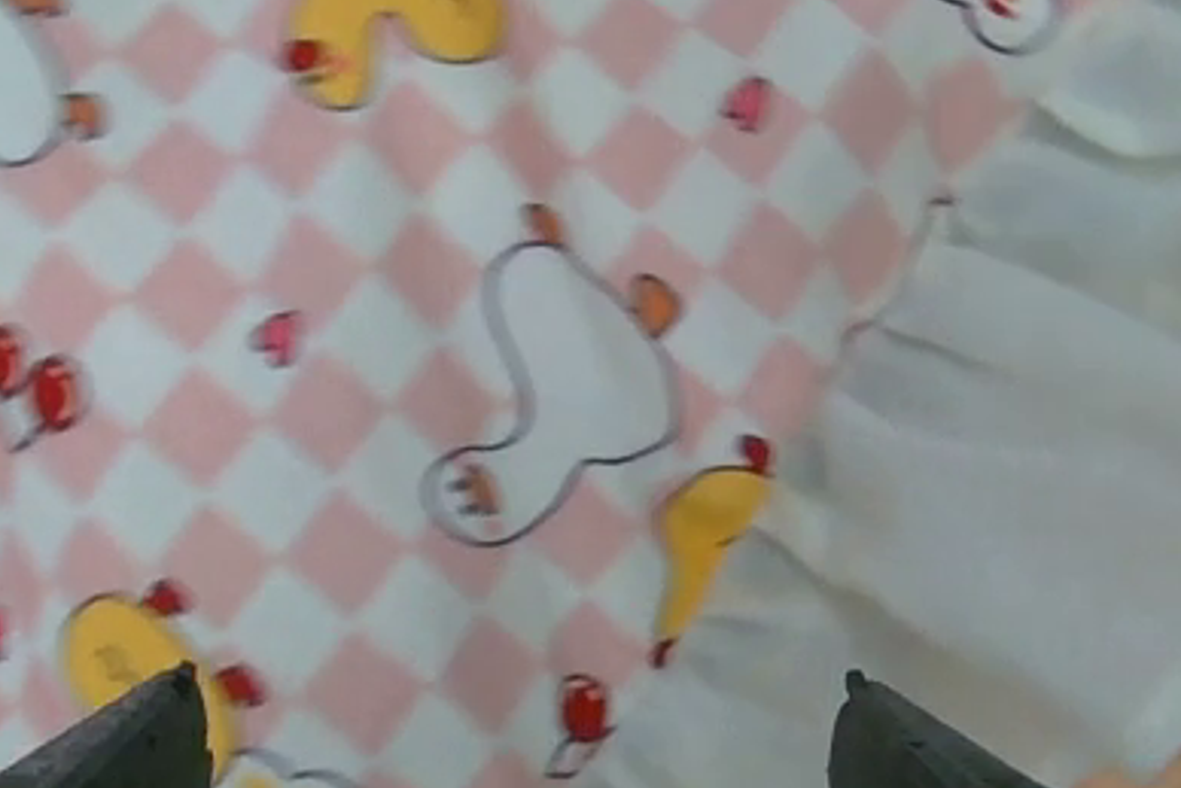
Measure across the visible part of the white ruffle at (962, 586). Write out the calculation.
Real size ≈ 7.9 cm
Edge pixels: (793, 447), (1166, 755)
Apparent size = sqrt((1166 - 793)^2 + (755 - 447)^2) = 484 px
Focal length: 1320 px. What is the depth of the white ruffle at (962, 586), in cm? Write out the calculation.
Distance from the camera = focal length * real size / apparent size = 1320 * 7.9 / 484 = 21.5 cm
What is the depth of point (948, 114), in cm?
23.4
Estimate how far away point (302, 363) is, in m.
0.220
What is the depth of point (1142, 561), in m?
0.219
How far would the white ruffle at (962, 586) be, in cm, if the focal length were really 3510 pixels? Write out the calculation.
Distance from the camera = focal length * real size / apparent size = 3510 * 7.9 / 484 = 57.3 cm
